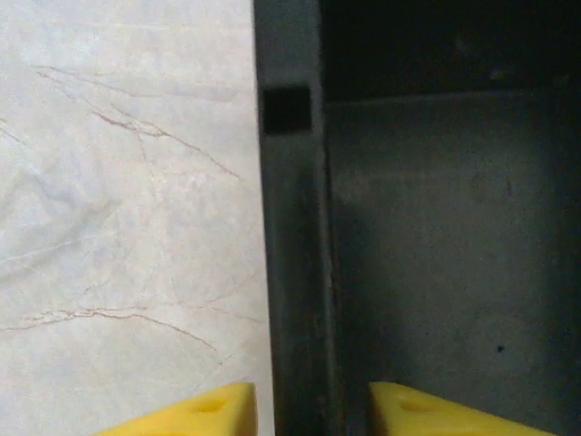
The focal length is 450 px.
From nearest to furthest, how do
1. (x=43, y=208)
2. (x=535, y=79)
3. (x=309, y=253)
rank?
(x=309, y=253) → (x=535, y=79) → (x=43, y=208)

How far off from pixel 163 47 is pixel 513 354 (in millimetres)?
147

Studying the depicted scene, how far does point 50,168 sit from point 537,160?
0.155 metres

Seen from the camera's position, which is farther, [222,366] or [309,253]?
[222,366]

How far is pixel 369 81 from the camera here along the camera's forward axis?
0.125 meters

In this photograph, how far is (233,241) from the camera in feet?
0.470

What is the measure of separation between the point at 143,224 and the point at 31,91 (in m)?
0.058

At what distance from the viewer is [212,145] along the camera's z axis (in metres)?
0.145

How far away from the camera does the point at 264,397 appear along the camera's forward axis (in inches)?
5.51

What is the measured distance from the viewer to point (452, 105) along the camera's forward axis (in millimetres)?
137

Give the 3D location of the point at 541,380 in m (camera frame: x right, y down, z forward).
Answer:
(0.077, 0.050, 0.131)

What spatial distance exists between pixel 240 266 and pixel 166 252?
0.96 inches

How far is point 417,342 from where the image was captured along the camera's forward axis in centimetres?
13.5

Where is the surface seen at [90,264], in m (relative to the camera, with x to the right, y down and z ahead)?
(-0.065, 0.015, 0.147)

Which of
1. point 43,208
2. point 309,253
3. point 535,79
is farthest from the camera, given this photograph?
point 43,208

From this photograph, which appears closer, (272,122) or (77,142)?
(272,122)

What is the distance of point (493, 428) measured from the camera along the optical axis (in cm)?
6.6

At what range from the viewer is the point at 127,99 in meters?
0.148

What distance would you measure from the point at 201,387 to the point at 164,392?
0.47 inches

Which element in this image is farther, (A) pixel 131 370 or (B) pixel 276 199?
(A) pixel 131 370

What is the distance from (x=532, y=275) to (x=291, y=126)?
10.6 centimetres

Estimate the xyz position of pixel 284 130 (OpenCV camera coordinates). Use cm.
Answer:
(-0.1, -1.2, 6.4)

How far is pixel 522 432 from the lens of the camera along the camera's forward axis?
0.065m
